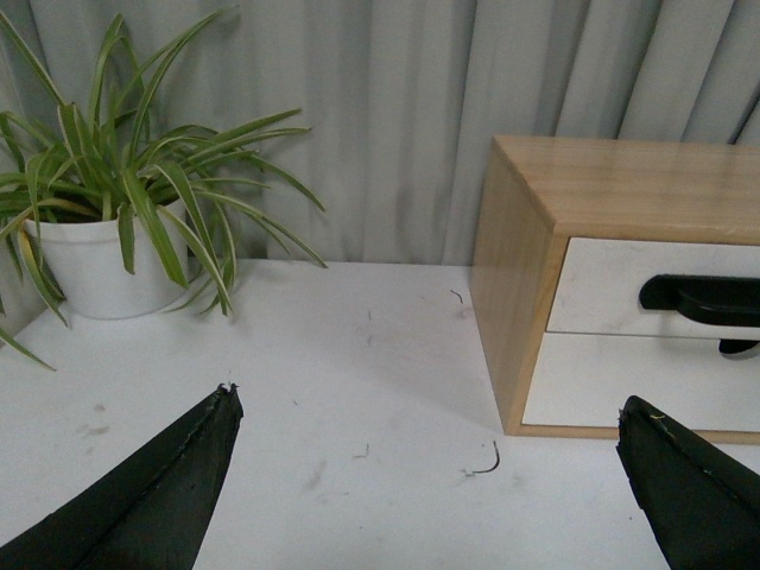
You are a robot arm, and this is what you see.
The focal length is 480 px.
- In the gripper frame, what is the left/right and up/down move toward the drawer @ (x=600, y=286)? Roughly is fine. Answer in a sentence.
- It's 15 cm to the right and 10 cm down in the gripper's frame.
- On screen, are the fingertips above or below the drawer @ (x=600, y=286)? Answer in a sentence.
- The fingertips appear below the drawer @ (x=600, y=286) in the picture.
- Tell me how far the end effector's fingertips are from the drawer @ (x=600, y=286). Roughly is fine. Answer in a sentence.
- From the fingertips, the distance to the drawer @ (x=600, y=286) comes to 29 cm.
